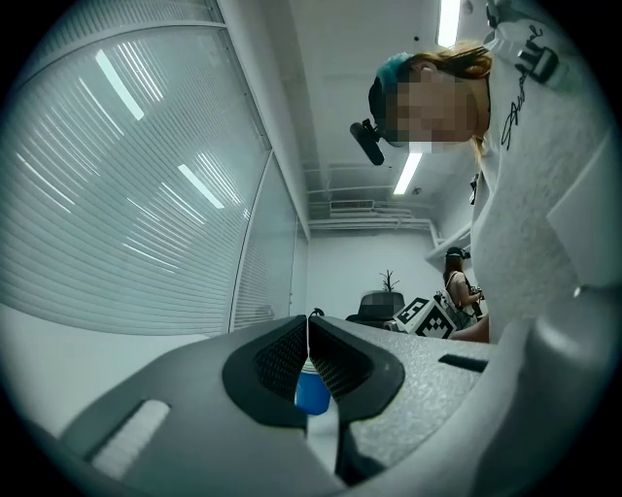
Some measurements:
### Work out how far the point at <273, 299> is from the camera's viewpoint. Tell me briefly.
Maybe 1.26 meters.

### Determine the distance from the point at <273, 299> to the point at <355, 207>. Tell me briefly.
Best guess: 2.36 meters.

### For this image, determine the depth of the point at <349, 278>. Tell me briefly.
2.93 meters from the camera.

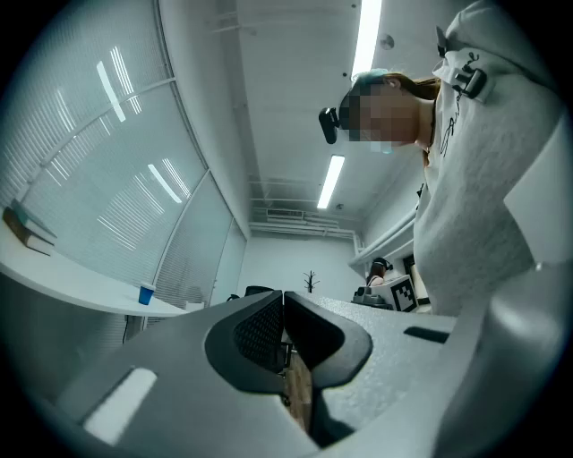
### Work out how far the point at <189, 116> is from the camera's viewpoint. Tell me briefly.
Maybe 0.97 meters.

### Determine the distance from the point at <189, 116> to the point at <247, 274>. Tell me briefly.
Best guess: 3.10 meters.

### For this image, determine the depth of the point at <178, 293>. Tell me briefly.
1.10 meters from the camera.

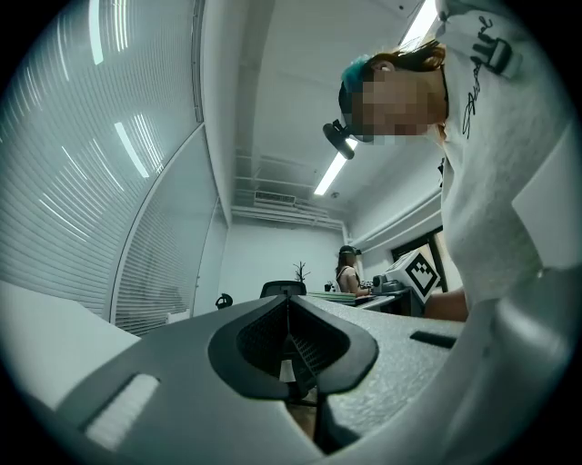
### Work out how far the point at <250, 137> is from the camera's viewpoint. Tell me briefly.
Maybe 2.17 meters.

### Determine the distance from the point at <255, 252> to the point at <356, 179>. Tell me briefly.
Best guess: 2.83 meters.

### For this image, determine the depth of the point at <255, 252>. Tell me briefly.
2.94 meters from the camera.

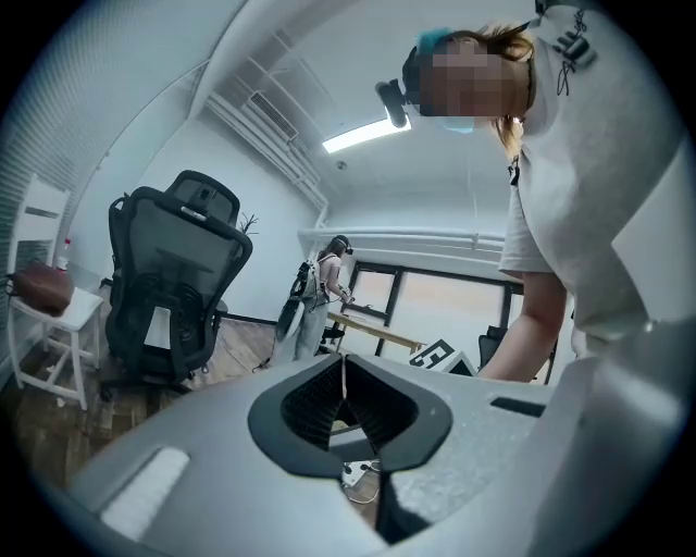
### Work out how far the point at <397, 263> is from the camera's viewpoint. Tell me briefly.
Maybe 2.95 meters.

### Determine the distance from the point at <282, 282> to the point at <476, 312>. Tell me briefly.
Best guess: 3.45 meters.

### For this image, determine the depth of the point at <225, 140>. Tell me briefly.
1.79 meters from the camera.

